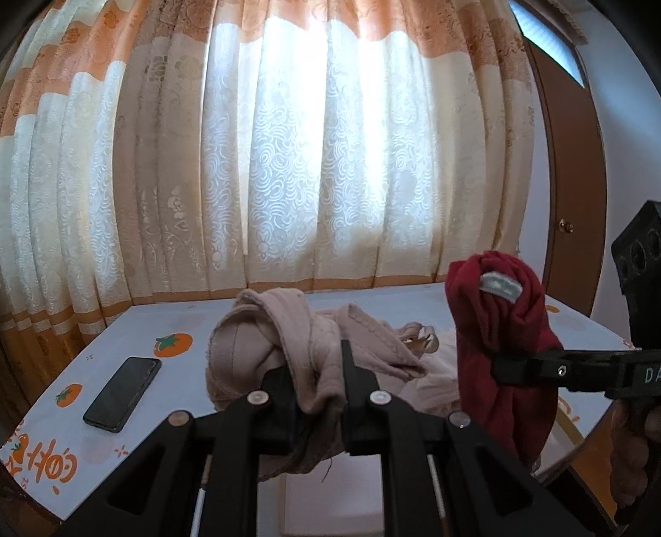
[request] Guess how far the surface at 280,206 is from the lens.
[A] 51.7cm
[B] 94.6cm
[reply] A
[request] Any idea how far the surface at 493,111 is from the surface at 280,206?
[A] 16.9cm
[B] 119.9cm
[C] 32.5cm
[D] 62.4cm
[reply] D
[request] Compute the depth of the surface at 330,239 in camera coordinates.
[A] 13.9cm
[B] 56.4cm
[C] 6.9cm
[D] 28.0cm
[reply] B
